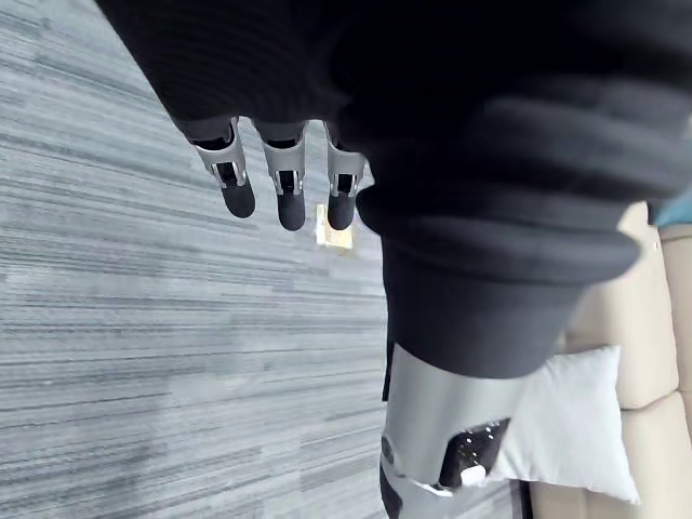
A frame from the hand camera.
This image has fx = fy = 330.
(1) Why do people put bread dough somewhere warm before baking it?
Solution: Warmth helps the yeast work faster, so the dough rises.
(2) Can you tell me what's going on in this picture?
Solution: A black and silver robotic hand and arm fill much of the view above a grey streaked floor, with a beige sofa and a pale cushion off to the right and a small yellowish item lying on the floor.
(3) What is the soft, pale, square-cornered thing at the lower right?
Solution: It's a white cushion.
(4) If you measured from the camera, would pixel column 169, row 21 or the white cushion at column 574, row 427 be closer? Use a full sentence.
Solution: Between pixel column 169, row 21 and the white cushion at column 574, row 427, the lens is nearest to pixel column 169, row 21.
